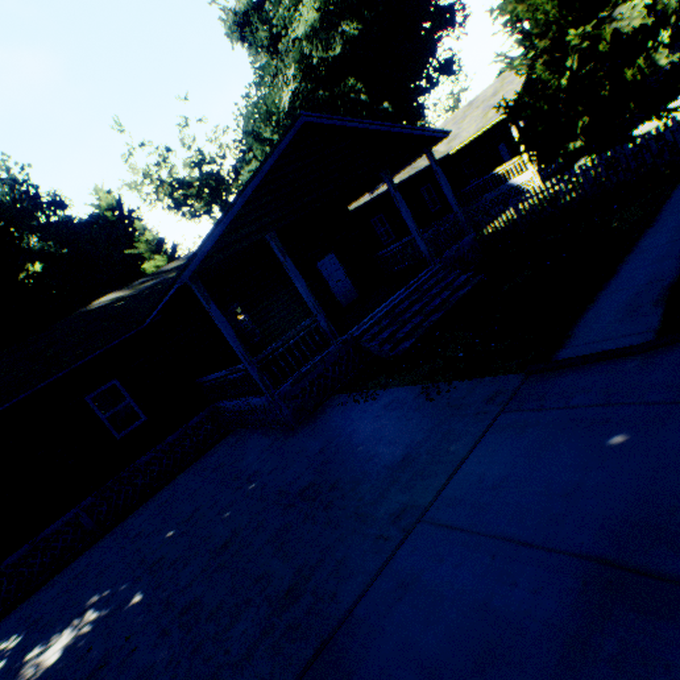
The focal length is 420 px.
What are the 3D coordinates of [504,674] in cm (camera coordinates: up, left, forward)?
(-240, -117, 292)

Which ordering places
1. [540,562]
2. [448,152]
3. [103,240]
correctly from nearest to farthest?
[540,562]
[448,152]
[103,240]

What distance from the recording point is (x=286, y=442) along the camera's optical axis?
10079 millimetres

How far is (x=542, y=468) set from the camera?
4613mm

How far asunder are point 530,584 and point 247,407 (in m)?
9.75

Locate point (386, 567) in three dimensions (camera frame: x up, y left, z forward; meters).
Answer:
(-2.54, -0.51, 4.56)

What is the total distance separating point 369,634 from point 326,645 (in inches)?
20.1

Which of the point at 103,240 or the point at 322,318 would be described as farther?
the point at 103,240

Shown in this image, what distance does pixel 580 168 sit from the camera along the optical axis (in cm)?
1434

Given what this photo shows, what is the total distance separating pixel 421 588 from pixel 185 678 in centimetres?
310

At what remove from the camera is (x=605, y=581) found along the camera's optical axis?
315 centimetres

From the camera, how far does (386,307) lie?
12798mm

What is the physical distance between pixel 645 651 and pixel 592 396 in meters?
3.16

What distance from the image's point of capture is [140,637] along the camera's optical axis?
593 cm

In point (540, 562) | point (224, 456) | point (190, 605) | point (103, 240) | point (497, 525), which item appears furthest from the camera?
point (103, 240)

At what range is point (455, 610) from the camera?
3598 mm

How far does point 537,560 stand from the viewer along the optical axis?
3.61m

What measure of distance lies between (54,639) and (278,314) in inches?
457

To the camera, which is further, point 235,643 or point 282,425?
point 282,425

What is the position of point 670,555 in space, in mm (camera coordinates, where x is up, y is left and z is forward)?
(-1597, -2425, 3102)

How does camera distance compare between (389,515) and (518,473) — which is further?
(389,515)

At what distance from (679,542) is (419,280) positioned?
440 inches

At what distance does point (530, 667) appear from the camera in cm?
287
